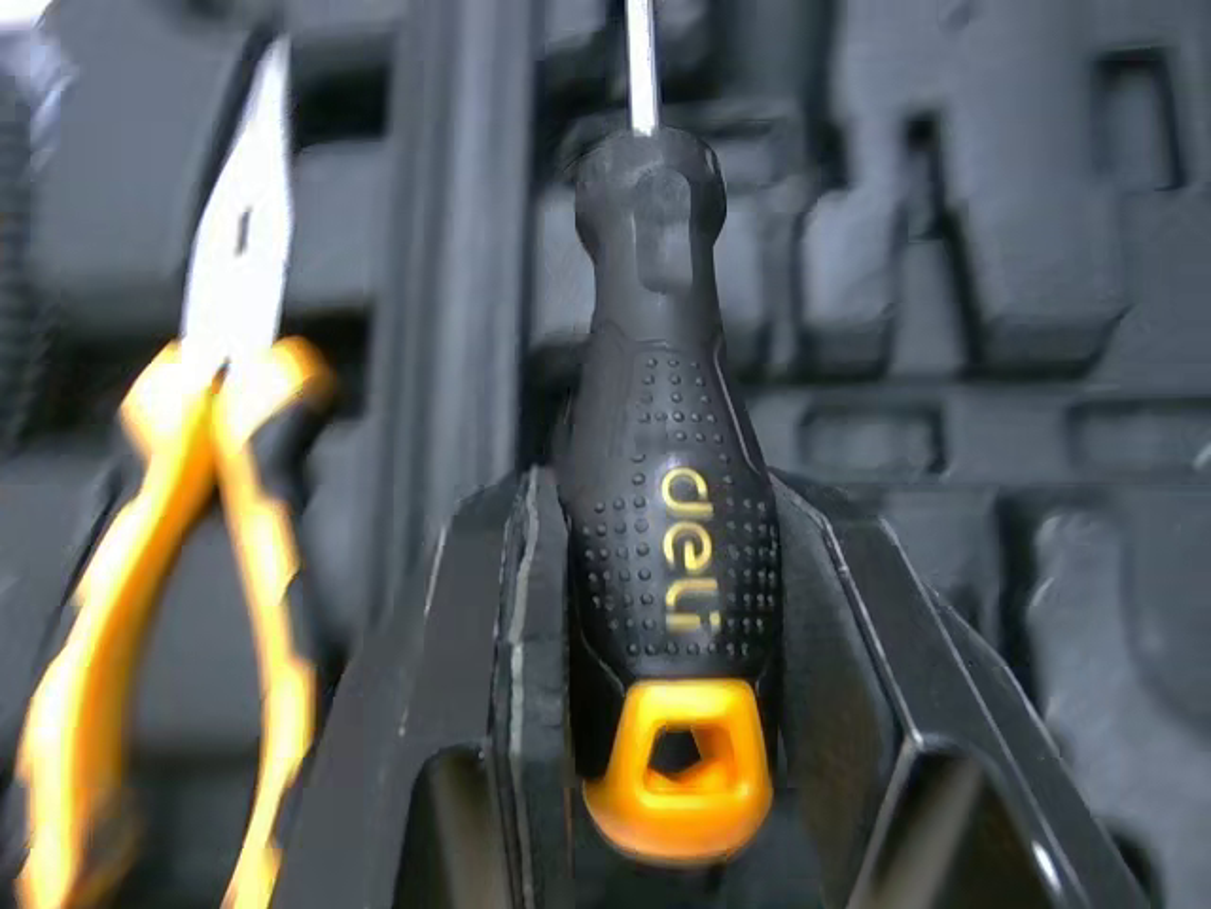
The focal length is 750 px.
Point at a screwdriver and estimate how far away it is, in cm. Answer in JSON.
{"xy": [666, 493], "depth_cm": 7.7}
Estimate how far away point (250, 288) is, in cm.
13.5
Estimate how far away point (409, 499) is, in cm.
12.2
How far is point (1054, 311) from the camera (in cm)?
13.0
